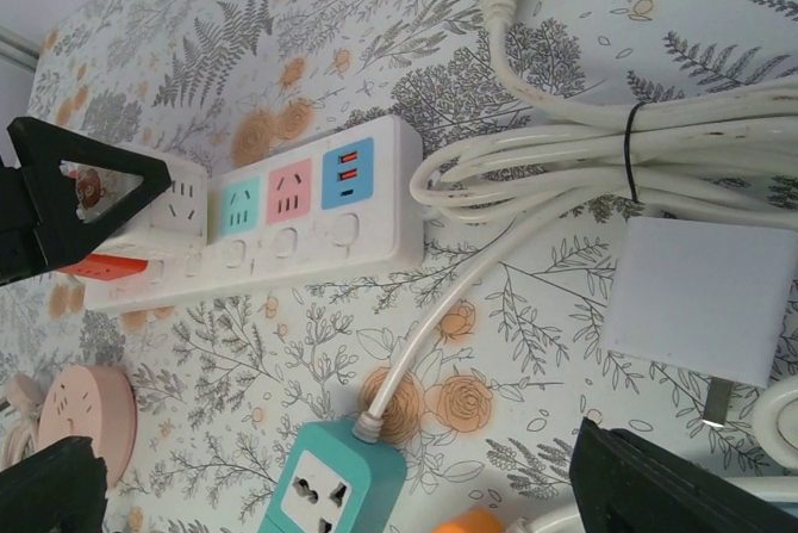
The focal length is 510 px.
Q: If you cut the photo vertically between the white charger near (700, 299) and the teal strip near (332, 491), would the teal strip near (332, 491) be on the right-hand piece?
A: no
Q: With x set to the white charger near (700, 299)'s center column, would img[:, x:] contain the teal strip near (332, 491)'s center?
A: no
